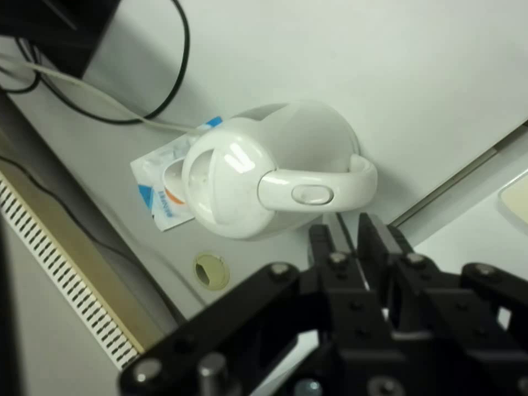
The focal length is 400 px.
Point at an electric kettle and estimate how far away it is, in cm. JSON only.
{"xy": [269, 157], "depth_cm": 37.8}
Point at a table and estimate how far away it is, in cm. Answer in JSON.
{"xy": [447, 72], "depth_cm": 50.8}
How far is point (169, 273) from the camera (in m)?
0.745
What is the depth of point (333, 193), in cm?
37.5
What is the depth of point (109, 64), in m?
0.705
